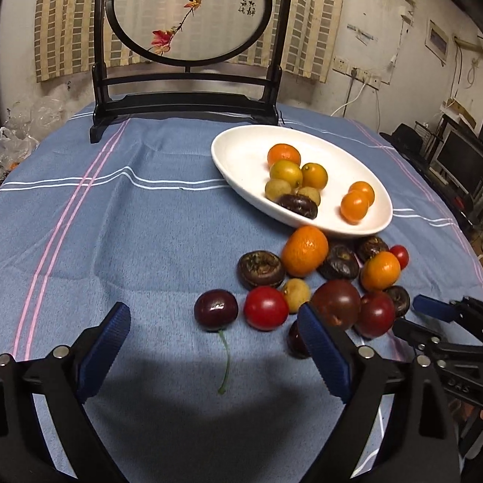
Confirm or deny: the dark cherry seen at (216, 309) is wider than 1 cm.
yes

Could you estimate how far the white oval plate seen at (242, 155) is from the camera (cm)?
around 30.5 cm

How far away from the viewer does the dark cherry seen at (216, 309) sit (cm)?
around 14.2 cm

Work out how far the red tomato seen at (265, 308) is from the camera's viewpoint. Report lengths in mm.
around 144 mm

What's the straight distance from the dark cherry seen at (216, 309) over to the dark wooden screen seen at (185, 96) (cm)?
around 40.9 cm

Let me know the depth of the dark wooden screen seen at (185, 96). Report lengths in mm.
around 376 mm

